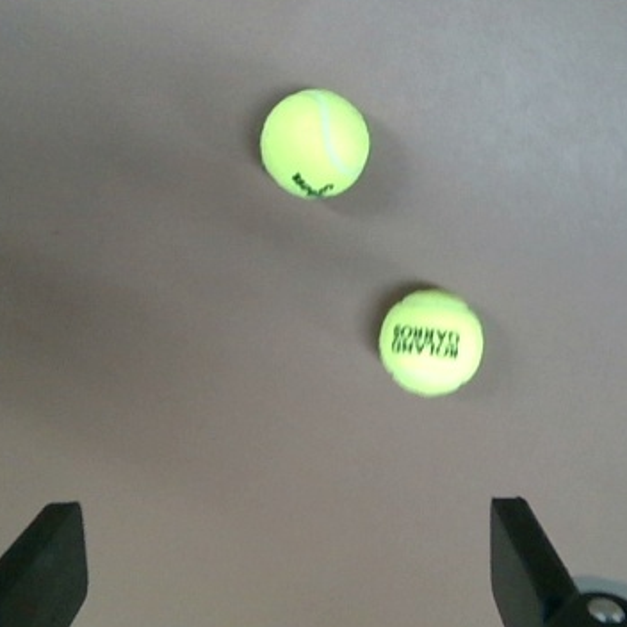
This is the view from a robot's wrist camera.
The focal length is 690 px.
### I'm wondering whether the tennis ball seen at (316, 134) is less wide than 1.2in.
no

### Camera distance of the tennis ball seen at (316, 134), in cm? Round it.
about 41cm

